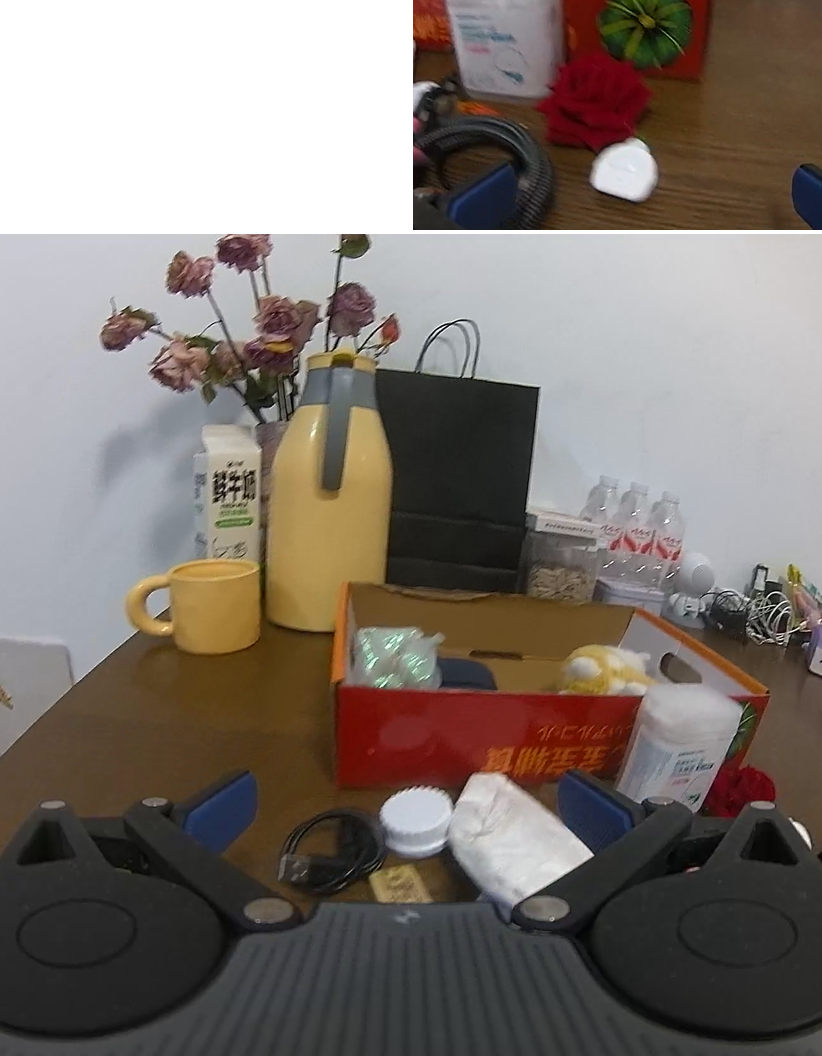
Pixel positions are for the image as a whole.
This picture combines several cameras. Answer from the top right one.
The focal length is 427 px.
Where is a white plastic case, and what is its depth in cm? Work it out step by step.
Pixel: (625, 172)
Edge pixels: (594, 158), (659, 177)
Span in pixels = sqrt((659 - 594)^2 + (177 - 158)^2) = 68 px
Real span ≈ 3.1 cm
Distance from the camera = focal length * real span / span in pixels = 427 * 3.1 / 68 = 19.5 cm
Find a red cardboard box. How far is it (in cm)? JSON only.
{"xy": [638, 19], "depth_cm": 25.6}
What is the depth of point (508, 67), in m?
0.231
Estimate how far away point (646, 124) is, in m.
0.238
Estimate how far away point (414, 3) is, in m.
0.276
